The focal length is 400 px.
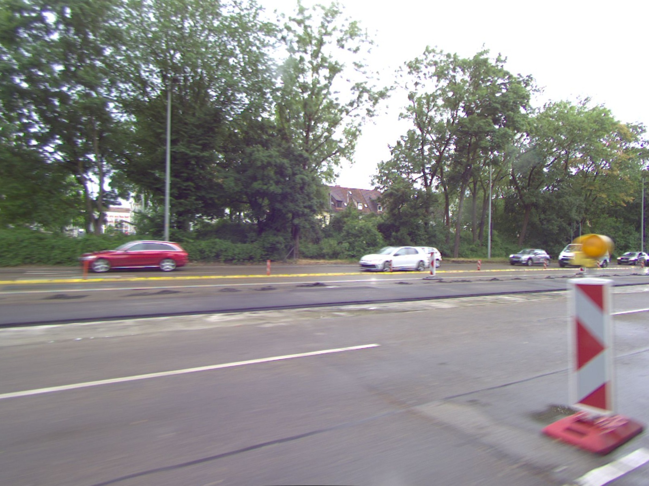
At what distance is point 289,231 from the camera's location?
85.1ft

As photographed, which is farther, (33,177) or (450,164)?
(450,164)

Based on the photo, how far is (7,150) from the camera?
17959mm

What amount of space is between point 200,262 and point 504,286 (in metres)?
16.0

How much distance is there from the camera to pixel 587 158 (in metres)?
38.8

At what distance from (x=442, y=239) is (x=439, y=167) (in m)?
7.12

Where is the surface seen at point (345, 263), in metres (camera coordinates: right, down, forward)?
(1.43, 1.31, 26.84)

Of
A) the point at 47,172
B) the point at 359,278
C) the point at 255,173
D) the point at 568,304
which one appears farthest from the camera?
the point at 255,173

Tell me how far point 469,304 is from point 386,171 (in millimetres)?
30634

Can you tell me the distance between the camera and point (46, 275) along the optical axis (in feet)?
48.6

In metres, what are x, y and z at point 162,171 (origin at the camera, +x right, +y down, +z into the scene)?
(-9.48, -4.03, 23.09)

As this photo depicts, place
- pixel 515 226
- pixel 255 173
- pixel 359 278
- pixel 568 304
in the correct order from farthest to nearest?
pixel 515 226, pixel 255 173, pixel 359 278, pixel 568 304

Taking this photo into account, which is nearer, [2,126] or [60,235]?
[2,126]

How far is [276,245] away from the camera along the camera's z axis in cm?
2577

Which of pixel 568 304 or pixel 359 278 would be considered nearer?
pixel 568 304

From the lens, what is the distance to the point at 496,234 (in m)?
44.1

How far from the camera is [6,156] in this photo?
17.7m

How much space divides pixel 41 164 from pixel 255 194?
40.9ft

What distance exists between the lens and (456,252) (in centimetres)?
3663

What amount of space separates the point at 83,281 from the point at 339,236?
2057cm

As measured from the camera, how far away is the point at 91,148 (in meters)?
25.0

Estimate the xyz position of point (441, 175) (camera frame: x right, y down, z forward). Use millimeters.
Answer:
(11239, -6267, 38709)

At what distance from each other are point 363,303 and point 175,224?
1798 centimetres
